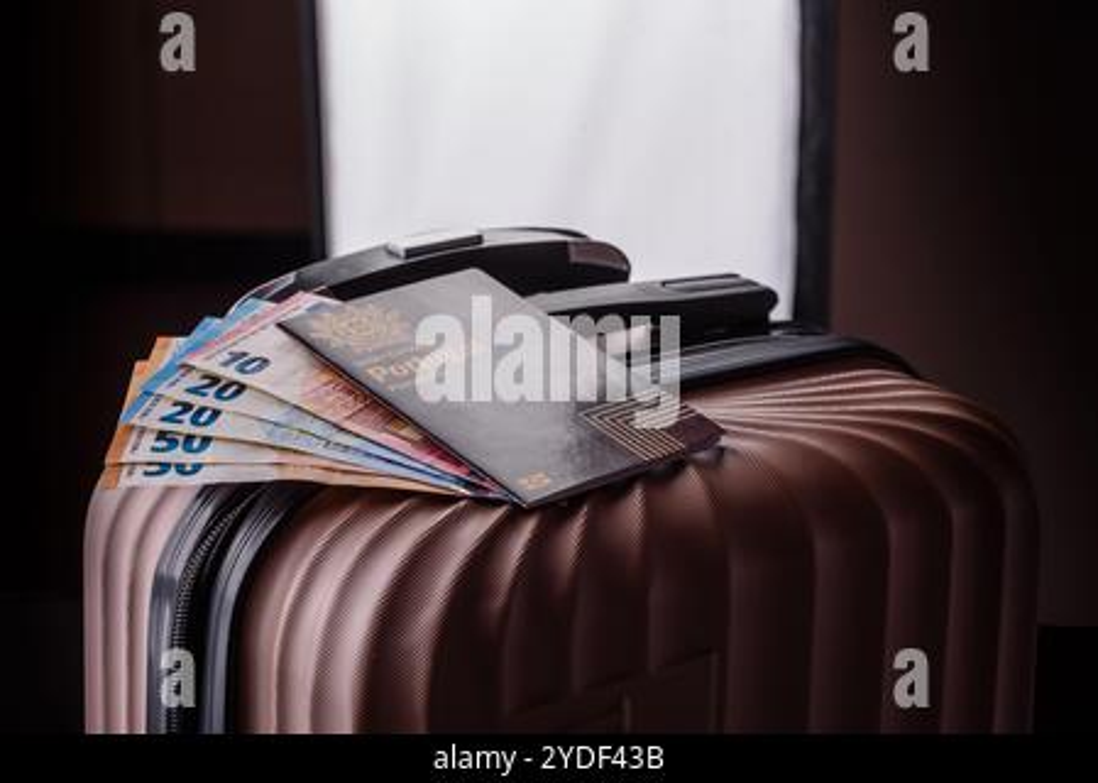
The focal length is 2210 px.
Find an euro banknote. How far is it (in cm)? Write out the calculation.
Pixel: (233, 456)
Endpoints: (116, 431), (468, 490)
Size in pixels = sqrt((468 - 116)^2 + (490 - 431)^2) = 357 px
Actual size: about 12.2 cm
Distance from the camera = focal length * actual size / size in pixels = 2210 * 12.2 / 357 = 75.5 cm
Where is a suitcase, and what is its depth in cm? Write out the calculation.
Pixel: (600, 571)
Endpoints: (86, 608), (1033, 519)
Size in pixels = sqrt((1033 - 86)^2 + (608 - 519)^2) = 951 px
Actual size: about 31.4 cm
Distance from the camera = focal length * actual size / size in pixels = 2210 * 31.4 / 951 = 73.0 cm
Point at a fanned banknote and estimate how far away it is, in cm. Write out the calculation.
Pixel: (262, 422)
Endpoints: (125, 397), (497, 495)
Size in pixels = sqrt((497 - 125)^2 + (495 - 397)^2) = 385 px
Actual size: about 13.1 cm
Distance from the camera = focal length * actual size / size in pixels = 2210 * 13.1 / 385 = 75.2 cm
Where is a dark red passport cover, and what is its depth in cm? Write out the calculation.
Pixel: (502, 426)
Endpoints: (292, 319), (707, 446)
Size in pixels = sqrt((707 - 292)^2 + (446 - 319)^2) = 434 px
Actual size: about 14.8 cm
Distance from the camera = focal length * actual size / size in pixels = 2210 * 14.8 / 434 = 75.4 cm
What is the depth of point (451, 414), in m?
0.747
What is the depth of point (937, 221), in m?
1.150
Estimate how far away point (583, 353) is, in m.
0.791
